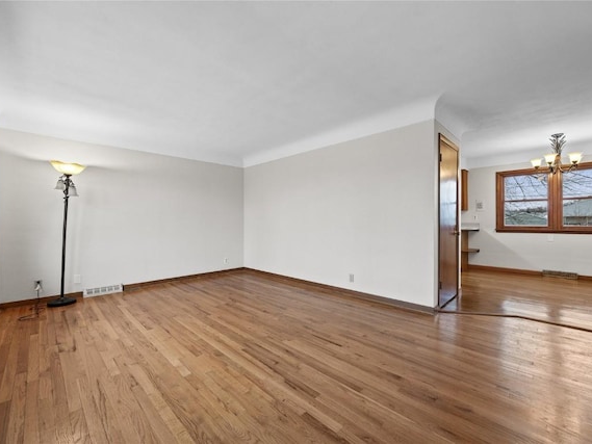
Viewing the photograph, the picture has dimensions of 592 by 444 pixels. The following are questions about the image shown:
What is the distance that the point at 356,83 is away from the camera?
2.80m

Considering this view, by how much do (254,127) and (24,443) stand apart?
385cm

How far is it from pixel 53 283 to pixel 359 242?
445 cm

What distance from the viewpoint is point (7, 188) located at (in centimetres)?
369

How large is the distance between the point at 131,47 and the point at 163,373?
2584 mm

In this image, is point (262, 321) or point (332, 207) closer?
point (262, 321)

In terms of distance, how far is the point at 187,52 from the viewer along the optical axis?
7.57 ft

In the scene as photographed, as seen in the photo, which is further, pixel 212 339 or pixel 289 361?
pixel 212 339

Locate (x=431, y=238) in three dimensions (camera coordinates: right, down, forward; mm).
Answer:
(1672, 204, 3272)

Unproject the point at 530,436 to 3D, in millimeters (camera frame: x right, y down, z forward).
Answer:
(1233, 1127, 1379)

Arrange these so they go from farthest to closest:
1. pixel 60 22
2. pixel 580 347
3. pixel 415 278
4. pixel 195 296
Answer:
pixel 195 296, pixel 415 278, pixel 580 347, pixel 60 22

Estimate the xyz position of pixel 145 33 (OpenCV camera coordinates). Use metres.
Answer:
(-1.13, -1.42, 2.08)

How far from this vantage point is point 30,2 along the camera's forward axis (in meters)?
1.81

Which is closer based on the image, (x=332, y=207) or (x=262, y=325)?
(x=262, y=325)

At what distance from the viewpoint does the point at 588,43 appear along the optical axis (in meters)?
2.10

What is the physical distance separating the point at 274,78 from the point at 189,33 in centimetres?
87

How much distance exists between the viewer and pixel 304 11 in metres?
1.84

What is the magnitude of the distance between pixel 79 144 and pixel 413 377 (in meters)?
5.31

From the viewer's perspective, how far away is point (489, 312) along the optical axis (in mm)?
3249

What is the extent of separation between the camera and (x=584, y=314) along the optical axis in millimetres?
3135

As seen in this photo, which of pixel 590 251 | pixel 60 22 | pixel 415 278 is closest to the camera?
pixel 60 22

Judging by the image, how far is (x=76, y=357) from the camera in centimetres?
234

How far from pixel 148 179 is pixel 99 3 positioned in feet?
11.3
